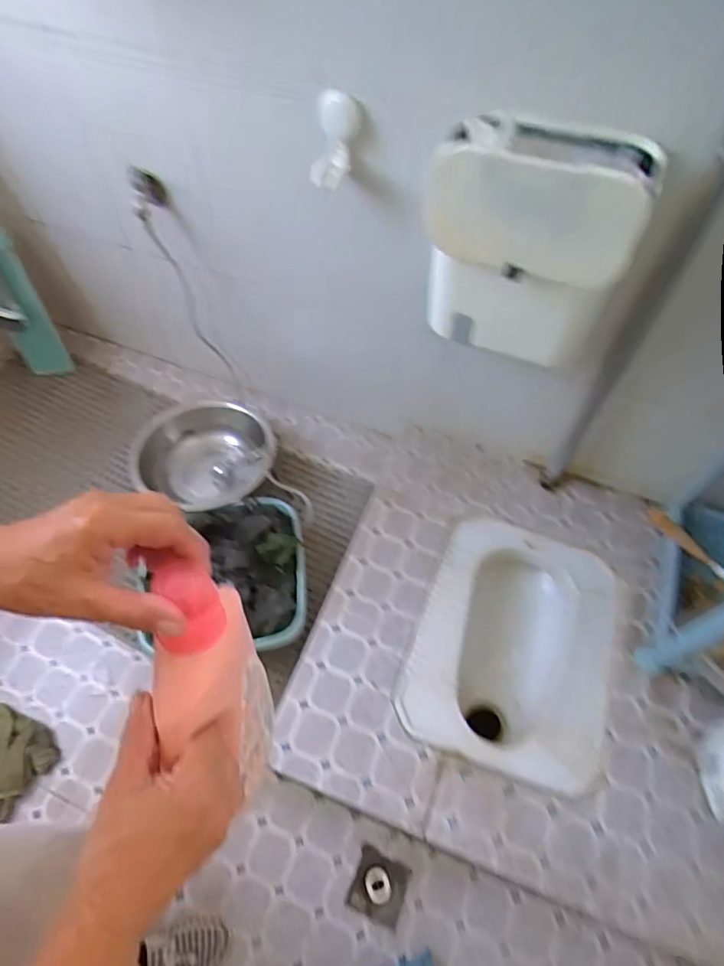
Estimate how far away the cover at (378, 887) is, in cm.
92.7
